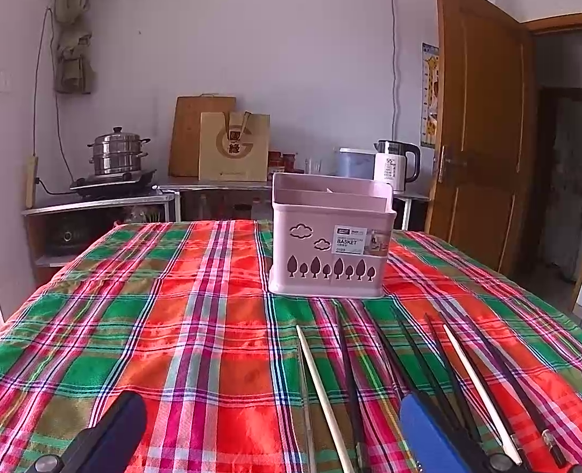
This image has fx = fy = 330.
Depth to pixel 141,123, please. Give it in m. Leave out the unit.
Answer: 1.594
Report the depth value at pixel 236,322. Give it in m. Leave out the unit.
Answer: 0.323
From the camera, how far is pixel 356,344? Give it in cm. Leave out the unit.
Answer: 30.0
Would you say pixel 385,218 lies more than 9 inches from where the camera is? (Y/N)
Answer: Y
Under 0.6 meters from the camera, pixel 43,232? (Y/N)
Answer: N
